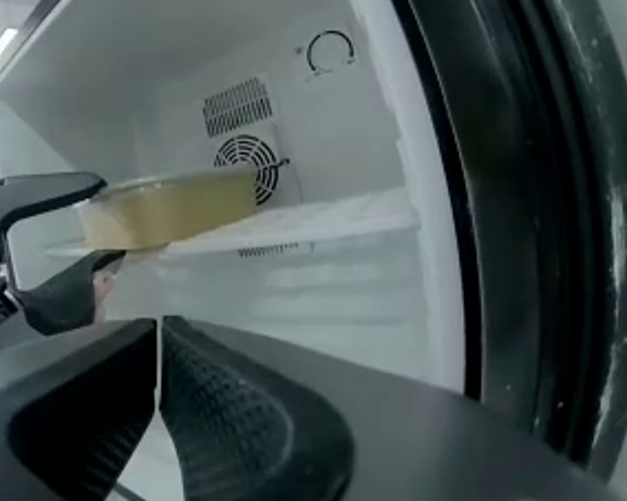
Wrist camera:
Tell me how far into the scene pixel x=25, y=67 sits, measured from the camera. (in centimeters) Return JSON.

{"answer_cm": 18.9}

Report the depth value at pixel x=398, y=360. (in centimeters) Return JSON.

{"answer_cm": 35.9}

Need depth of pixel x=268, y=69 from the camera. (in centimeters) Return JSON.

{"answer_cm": 31.6}

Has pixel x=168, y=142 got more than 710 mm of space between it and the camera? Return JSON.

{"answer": false}

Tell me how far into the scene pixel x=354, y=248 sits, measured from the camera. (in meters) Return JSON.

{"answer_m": 0.344}

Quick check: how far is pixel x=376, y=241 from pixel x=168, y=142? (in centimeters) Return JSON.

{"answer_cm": 26.9}

